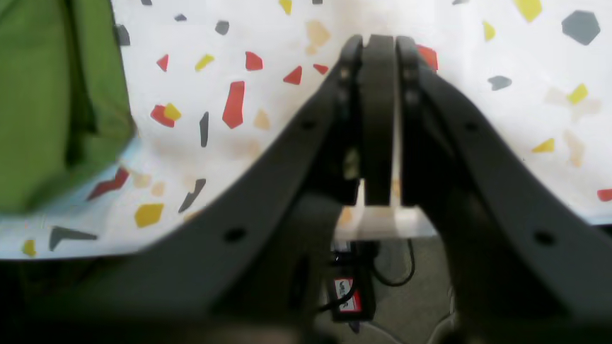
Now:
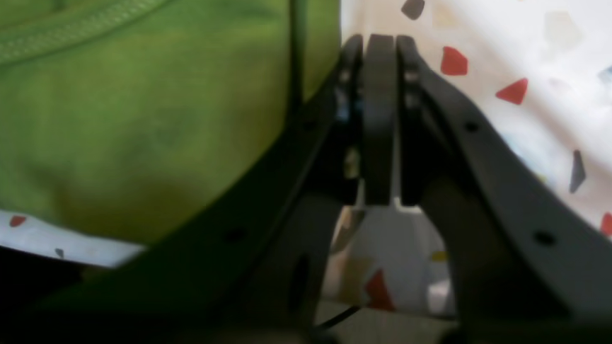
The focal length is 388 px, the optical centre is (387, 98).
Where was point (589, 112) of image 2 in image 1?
hidden
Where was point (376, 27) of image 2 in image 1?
[199, 43]
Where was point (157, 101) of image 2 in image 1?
[37, 115]
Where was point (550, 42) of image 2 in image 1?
[311, 40]
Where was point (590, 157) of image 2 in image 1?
hidden
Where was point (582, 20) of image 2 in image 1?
[327, 24]
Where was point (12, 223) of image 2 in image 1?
out of view
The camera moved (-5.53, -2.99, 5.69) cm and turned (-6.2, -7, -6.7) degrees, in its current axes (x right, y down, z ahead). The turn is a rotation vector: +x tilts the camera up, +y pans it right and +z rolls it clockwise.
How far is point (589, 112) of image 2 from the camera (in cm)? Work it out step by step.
Same point in image 1: hidden, so can't triangulate
Estimated depth ≈ 11.1 cm
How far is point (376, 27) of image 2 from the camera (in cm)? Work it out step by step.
Same point in image 1: (199, 43)
Lens distortion: small
Corrected for the turn = (199, 43) rotated by (6.2, 7, 6.7) degrees = (261, -15)
Parallax in x = 261 − 376 = -115 px
Pixels from centre = 261 − 387 = -126 px
Depth = (focal length × move right − pixels from centre × move ahead) ÷ parallax = (388 × (-5.53) − (-126) × 5.69) ÷ (-115) = (-2145.64 − (-716.94)) ÷ (-115) = -1428.7 ÷ (-115) = 12.4 cm
